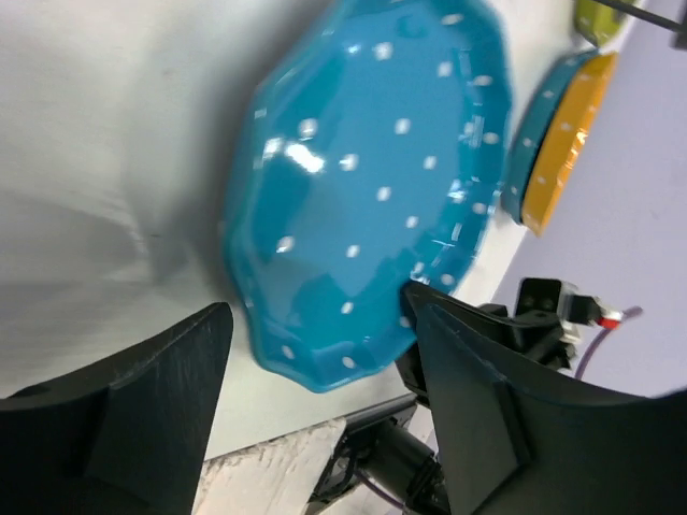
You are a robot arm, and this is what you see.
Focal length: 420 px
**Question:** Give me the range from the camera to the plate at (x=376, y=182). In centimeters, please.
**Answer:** ~21.8cm.

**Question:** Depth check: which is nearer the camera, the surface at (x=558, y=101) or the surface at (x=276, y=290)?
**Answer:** The surface at (x=276, y=290).

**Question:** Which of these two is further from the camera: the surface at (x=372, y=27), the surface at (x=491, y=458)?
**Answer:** The surface at (x=372, y=27).

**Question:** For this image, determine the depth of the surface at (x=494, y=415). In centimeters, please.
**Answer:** ~6.9cm.

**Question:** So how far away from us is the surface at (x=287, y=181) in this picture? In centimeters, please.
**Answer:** ~16.8cm.

